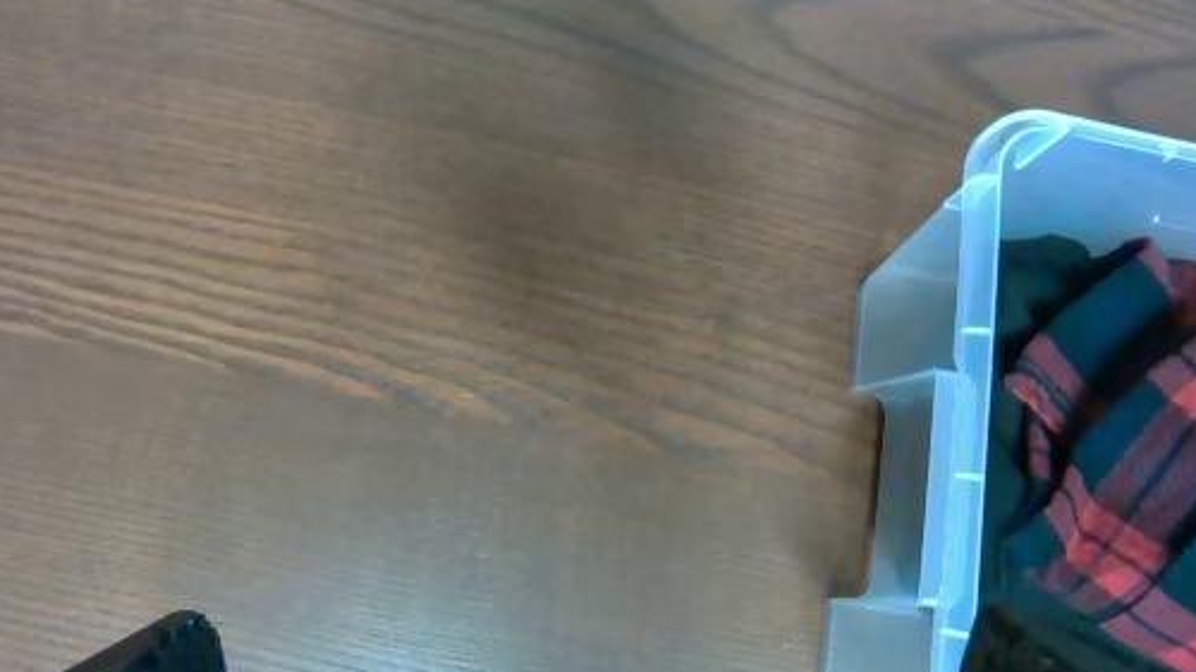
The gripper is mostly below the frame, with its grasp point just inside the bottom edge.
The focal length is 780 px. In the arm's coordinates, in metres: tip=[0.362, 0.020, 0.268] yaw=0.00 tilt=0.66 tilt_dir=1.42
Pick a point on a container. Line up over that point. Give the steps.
Container: pixel (1072, 178)
Going straight down, the gripper lands at: (505, 562)
Error right in the image ~ 0.215 m
Error up in the image ~ 0.152 m
Image right, in the arm's axes = (cos(yaw), sin(yaw)) = (cos(0.00), sin(0.00)) = (1.000, 0.000)
Image up, in the arm's axes = (-sin(yaw), cos(yaw)) = (0.000, 1.000)
Move = error right * image right + error up * image up = 0.215 * (1.000, 0.000) + 0.152 * (0.000, 1.000) = (0.215, 0.152) m
Target = tip + move = (0.362, 0.020) + (0.215, 0.152) = (0.577, 0.172) m
Length of the move = sqrt(0.215**2 + 0.152**2) = 0.263 m
Lined up to begin with (within 0.02 m)? 0.263 >= 0.02, so no
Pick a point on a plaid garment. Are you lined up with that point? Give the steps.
Plaid garment: pixel (1173, 386)
Going straight down, the gripper lands at: (505, 562)
Error right in the image ~ 0.251 m
Error up in the image ~ 0.070 m
Image right, in the arm's axes = (cos(yaw), sin(yaw)) = (cos(0.00), sin(0.00)) = (1.000, 0.000)
Image up, in the arm's axes = (-sin(yaw), cos(yaw)) = (0.000, 1.000)
Move = error right * image right + error up * image up = 0.251 * (1.000, 0.000) + 0.070 * (0.000, 1.000) = (0.251, 0.070) m
Target = tip + move = (0.362, 0.020) + (0.251, 0.070) = (0.613, 0.090) m
Length of the move = sqrt(0.251**2 + 0.070**2) = 0.261 m
Lined up (within 0.02 m)? 0.261 >= 0.02, so no
